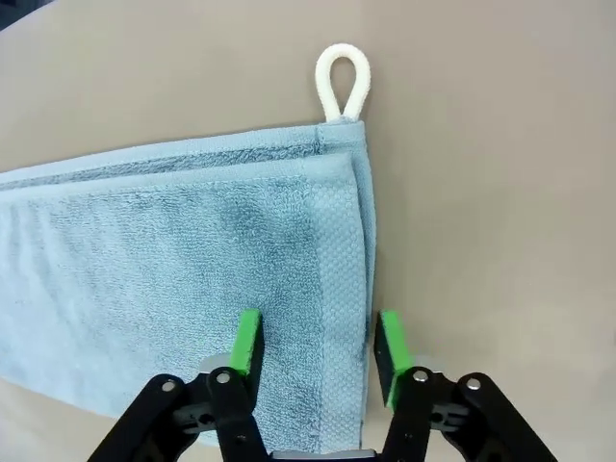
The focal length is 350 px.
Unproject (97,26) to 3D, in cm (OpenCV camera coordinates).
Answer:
(-10.6, -10.6, 12.8)

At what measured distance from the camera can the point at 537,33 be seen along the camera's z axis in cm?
11.0

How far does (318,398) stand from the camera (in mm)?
160

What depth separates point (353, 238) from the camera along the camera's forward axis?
13.7 centimetres

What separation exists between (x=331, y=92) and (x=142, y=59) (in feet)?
0.291

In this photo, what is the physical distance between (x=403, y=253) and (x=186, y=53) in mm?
129

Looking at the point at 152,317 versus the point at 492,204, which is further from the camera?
the point at 152,317

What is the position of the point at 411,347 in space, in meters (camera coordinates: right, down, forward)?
(0.050, 0.054, 0.161)

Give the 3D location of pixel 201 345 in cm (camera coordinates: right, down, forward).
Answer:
(-5.7, 5.6, 17.2)

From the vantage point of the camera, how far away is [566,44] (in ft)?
0.356

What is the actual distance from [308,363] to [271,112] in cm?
11.3

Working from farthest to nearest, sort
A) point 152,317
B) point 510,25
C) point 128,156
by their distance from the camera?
point 152,317
point 128,156
point 510,25

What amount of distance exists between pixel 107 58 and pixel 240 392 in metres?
0.158

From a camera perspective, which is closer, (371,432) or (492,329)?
(492,329)

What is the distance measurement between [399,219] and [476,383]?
0.243 ft

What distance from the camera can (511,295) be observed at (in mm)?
147

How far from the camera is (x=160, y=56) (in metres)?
0.131

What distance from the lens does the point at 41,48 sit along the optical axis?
0.132 m

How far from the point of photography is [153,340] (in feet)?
0.577

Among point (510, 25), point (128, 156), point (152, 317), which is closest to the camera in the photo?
point (510, 25)

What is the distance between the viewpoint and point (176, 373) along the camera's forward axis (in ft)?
0.596

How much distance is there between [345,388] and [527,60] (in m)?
0.172

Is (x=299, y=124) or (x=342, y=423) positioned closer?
(x=299, y=124)
